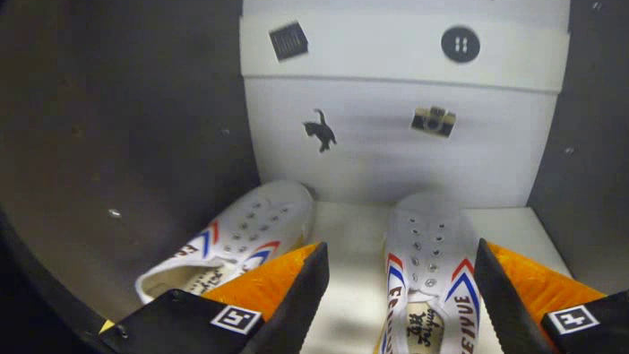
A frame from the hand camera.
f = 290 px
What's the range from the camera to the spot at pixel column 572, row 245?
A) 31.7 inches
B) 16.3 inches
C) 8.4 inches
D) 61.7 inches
C)

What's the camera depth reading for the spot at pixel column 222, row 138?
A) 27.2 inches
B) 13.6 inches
B)

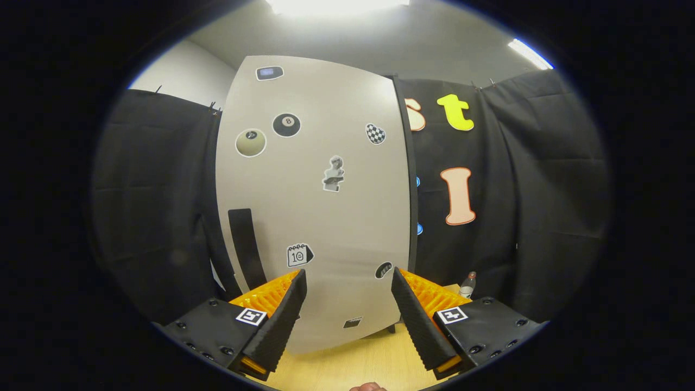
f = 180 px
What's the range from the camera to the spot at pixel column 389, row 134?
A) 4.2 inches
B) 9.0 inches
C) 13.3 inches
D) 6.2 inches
C)

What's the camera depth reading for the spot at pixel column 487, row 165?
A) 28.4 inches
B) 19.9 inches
A)

